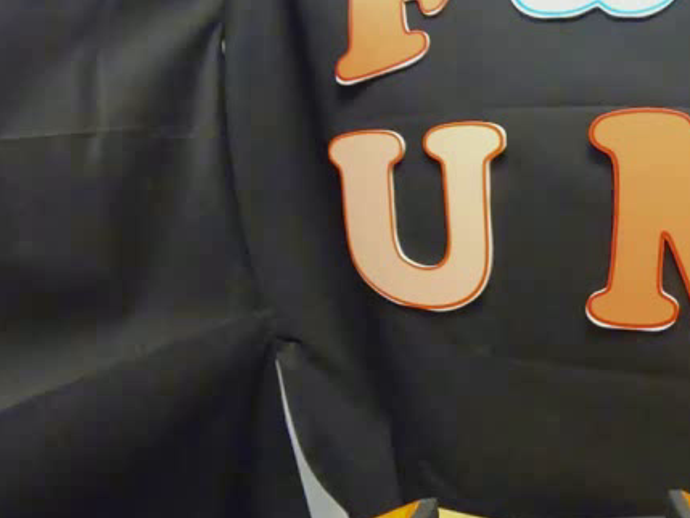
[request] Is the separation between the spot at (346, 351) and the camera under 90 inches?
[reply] Yes
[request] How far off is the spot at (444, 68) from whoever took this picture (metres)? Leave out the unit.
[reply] 0.731
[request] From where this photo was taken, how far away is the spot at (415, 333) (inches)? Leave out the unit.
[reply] 33.2
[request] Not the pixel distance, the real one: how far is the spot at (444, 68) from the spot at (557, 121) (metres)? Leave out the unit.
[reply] 0.217
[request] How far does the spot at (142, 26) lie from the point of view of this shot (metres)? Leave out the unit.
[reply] 0.845
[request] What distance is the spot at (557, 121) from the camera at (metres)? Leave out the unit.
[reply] 0.612
